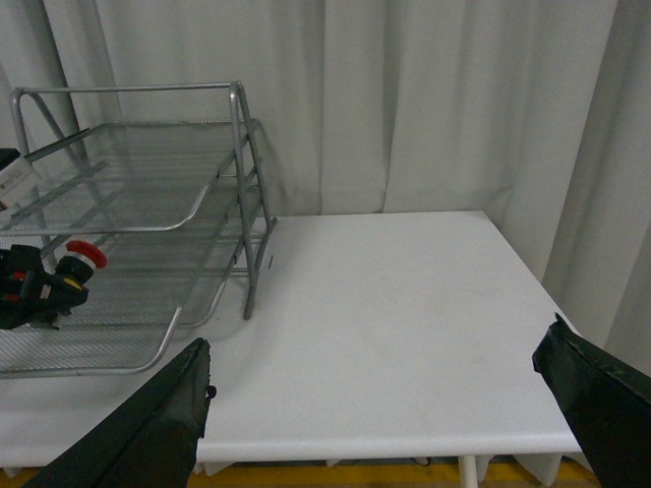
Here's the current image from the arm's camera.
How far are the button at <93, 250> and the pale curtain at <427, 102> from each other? The estimated distance from the pale curtain at <427, 102> to the button at <93, 250> is 20.4 in.
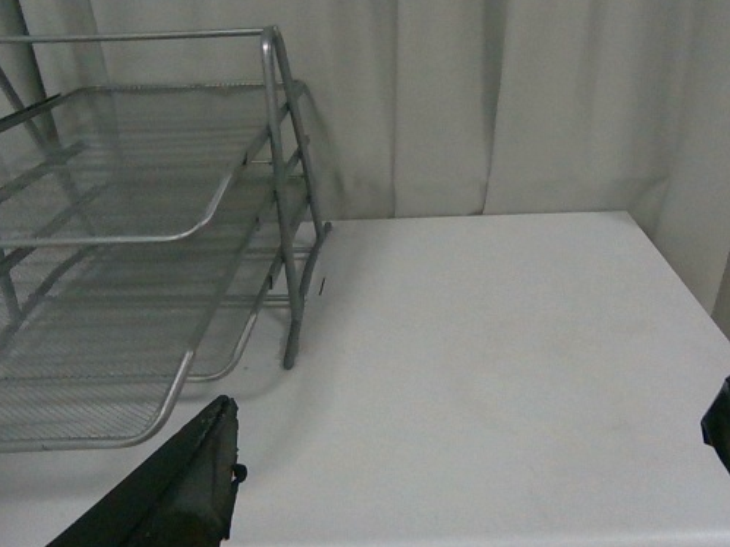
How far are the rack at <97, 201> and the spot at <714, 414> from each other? The estimated distance from the spot at <714, 414> to the rack at <97, 201> is 20.8 in.
